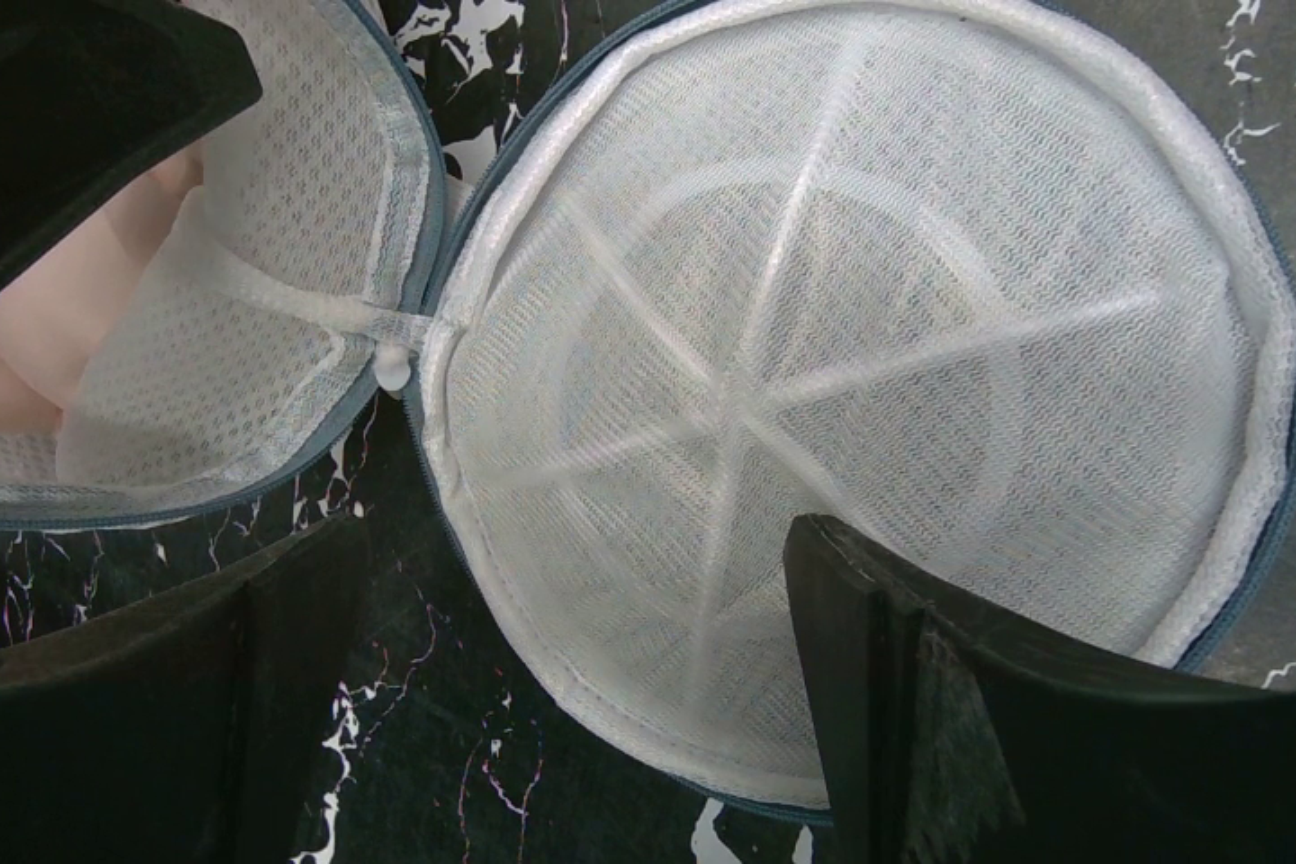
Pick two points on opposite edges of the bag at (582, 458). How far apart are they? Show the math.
Actual span ≈ 14.1 cm
Edge pixels: (582, 62), (582, 722)
Span in the image = 722 − 62 = 660 px
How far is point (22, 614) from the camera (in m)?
0.312
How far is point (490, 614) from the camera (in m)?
0.194
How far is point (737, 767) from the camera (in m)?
0.160
